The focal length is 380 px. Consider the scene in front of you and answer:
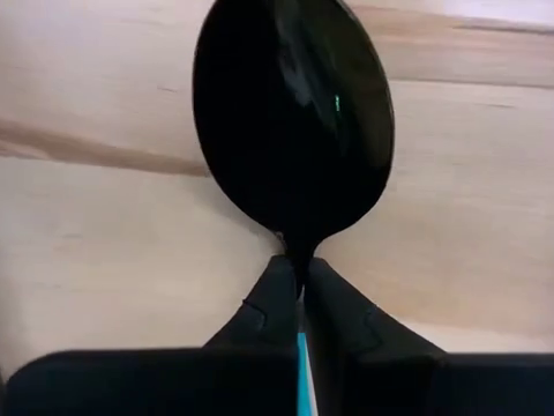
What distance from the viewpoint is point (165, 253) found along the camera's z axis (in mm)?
118

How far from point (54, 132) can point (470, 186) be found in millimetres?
113

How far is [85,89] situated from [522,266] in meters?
0.133

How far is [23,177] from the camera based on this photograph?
4.18 inches

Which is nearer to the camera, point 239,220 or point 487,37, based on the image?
point 487,37

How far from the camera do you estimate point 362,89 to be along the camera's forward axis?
8.6 centimetres

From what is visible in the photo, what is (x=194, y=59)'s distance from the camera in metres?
0.086

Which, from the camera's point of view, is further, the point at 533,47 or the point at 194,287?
the point at 194,287

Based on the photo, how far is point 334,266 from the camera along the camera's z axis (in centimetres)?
11.7

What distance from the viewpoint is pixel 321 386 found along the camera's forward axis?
7.9 centimetres

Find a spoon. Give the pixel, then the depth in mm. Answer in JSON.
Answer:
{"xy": [293, 116], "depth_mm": 87}

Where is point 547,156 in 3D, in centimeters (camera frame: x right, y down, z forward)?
(6.9, -1.3, 9.6)

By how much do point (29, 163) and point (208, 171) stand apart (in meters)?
0.051

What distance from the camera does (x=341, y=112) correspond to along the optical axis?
0.285 feet

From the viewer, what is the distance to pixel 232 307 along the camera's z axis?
0.128 m

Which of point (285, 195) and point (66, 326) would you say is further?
point (66, 326)

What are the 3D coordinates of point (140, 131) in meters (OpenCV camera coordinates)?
(-0.036, -0.020, 0.098)

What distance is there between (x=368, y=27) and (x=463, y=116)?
0.105 ft
